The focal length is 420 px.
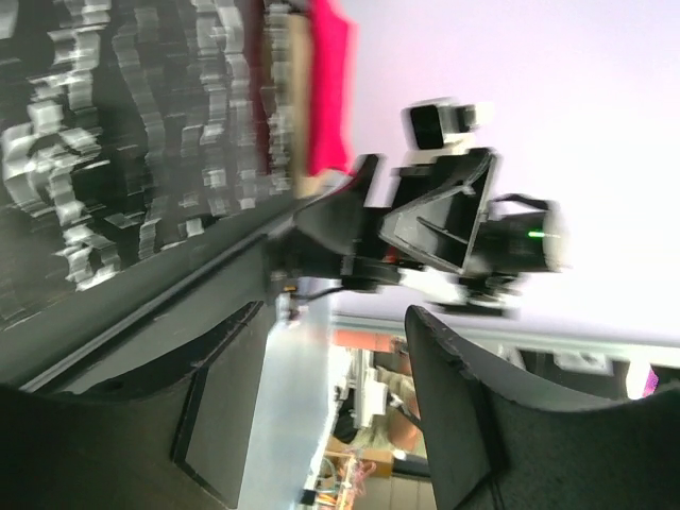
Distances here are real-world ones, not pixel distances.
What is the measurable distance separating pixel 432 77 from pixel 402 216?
0.584 m

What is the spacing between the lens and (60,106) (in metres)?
0.192

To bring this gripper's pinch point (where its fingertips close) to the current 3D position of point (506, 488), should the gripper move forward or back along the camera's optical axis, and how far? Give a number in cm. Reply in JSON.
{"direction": "back", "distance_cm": 8.3}

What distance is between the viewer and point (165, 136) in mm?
272

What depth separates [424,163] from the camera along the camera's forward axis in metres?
0.386

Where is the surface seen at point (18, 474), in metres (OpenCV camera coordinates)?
(-0.031, 0.021, 0.040)

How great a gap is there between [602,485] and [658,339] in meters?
1.020

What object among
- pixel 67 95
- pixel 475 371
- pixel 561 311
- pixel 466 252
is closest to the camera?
pixel 475 371

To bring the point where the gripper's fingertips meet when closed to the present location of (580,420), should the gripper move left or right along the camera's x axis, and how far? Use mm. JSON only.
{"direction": "right", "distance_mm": 27}

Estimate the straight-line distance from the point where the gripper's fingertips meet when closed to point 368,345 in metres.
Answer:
0.830

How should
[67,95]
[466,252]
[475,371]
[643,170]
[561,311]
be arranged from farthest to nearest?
[561,311] → [643,170] → [466,252] → [67,95] → [475,371]

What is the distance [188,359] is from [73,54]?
0.614 feet

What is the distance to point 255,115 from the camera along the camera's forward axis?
1.358ft

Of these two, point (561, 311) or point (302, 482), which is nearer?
point (302, 482)

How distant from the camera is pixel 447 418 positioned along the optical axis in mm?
95

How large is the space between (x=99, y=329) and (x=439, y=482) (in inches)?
8.11

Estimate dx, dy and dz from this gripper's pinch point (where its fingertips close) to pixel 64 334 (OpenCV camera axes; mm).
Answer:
(-138, 19, 57)

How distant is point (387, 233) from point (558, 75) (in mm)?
641

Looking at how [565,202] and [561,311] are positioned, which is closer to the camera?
[565,202]

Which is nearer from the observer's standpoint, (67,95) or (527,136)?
(67,95)

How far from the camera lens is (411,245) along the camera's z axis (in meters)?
0.282

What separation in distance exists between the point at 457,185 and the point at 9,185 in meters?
0.265

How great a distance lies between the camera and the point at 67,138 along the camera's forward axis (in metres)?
0.197

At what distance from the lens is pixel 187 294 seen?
315mm

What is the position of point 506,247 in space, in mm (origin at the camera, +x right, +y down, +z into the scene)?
(150, -11, 376)

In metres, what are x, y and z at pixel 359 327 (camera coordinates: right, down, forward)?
(0.040, 0.155, 0.933)

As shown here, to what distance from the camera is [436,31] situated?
726mm
